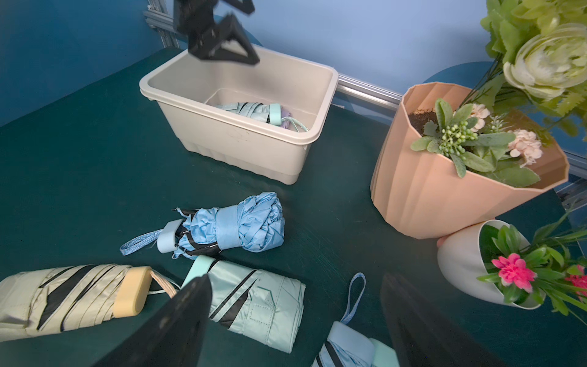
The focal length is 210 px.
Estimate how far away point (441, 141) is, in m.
0.247
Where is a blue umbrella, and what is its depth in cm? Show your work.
Position in the image: (247, 224)
Edges: (120, 248), (283, 218)
Size in the image = sqrt((283 - 120)^2 + (248 - 218)^2) = 166 px
Physical size ≈ 25.4 cm
Distance = focal length * physical size / size in the image = 210 * 25.4 / 166 = 32.1 cm
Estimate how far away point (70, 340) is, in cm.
24.7
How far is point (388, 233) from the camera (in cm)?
37.7
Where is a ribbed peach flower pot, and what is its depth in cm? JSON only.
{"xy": [431, 203], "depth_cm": 28.2}
